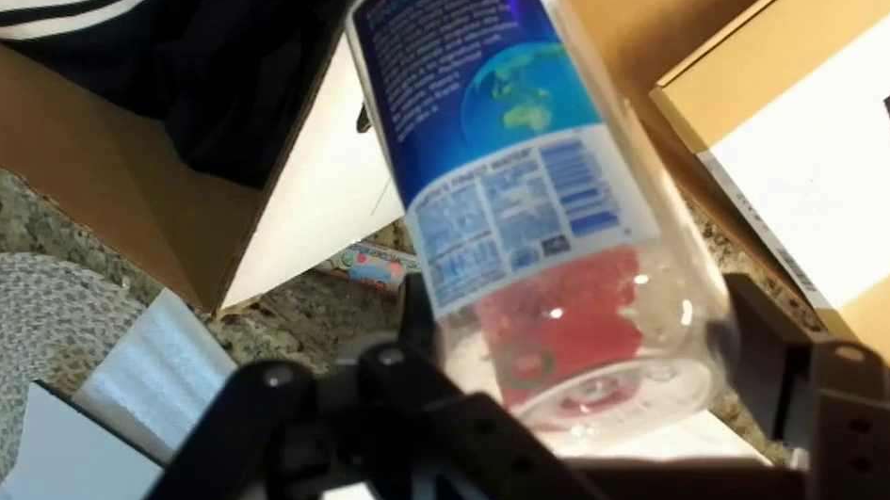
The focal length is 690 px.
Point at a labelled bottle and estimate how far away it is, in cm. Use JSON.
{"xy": [574, 282], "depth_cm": 13.6}
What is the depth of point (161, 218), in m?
0.390
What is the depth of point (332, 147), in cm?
32.5
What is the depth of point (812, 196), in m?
0.426
